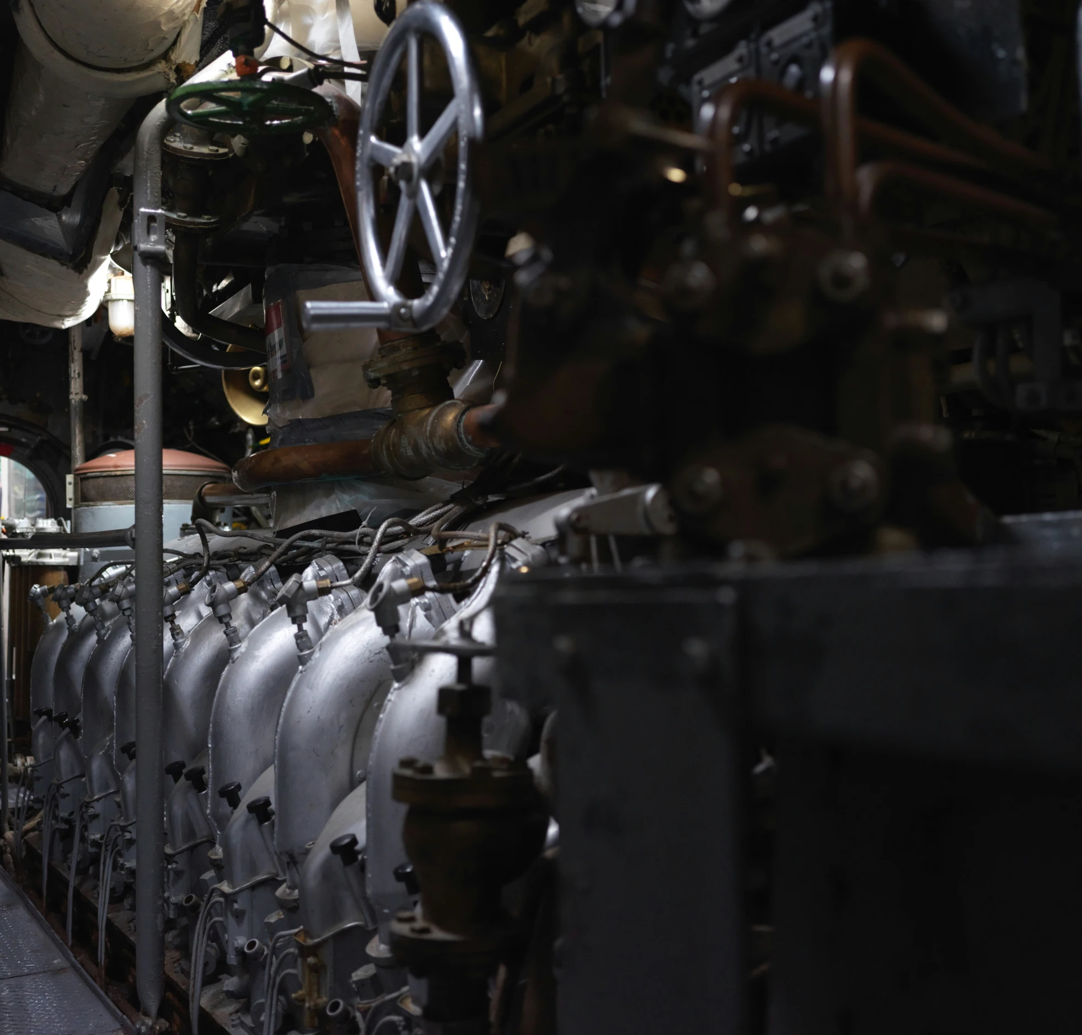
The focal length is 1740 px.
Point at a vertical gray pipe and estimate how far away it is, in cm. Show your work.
Pixel: (151, 561)
Edges: (145, 1015), (158, 107)
Span in the image = √((158 − 145)² + (1015 − 107)²) = 908 px
Real span ≈ 167.4 cm
Distance from the camera = focal length × real span / span in the image = 1740 × 167.4 / 908 = 320.8 cm
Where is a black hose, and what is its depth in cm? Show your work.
Pixel: (193, 306)
Edges: (173, 242), (264, 354)
Span in the image = √((264 − 173)² + (354 − 242)²) = 144 px
Real span ≈ 33.3 cm
Distance from the camera = focal length × real span / span in the image = 1740 × 33.3 / 144 = 402.4 cm
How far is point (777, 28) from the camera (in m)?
1.888
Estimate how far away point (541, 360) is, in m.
1.734
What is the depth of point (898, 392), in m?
1.668
